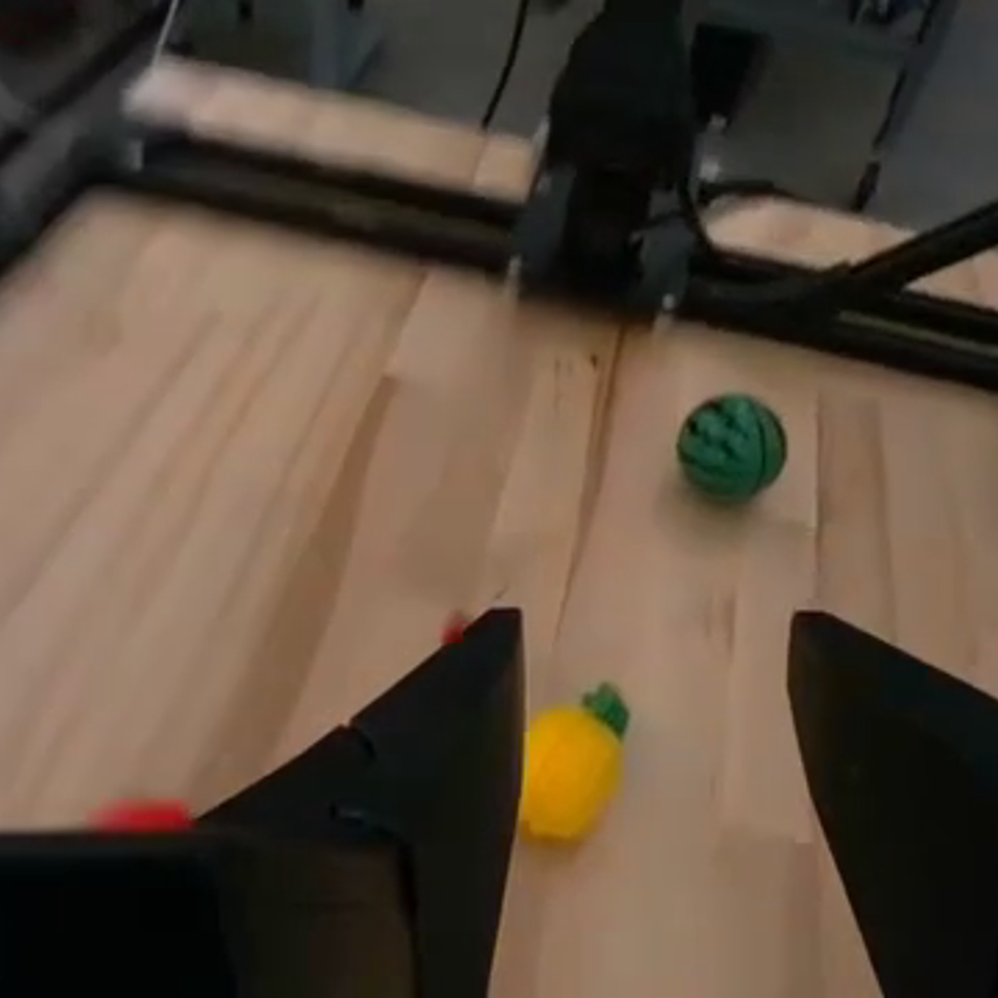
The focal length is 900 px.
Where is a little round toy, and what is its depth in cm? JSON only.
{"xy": [730, 439], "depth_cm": 49.6}
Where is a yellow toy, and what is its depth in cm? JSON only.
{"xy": [578, 733], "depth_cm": 38.3}
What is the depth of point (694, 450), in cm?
50.6
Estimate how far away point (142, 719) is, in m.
0.400
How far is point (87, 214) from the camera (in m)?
0.606
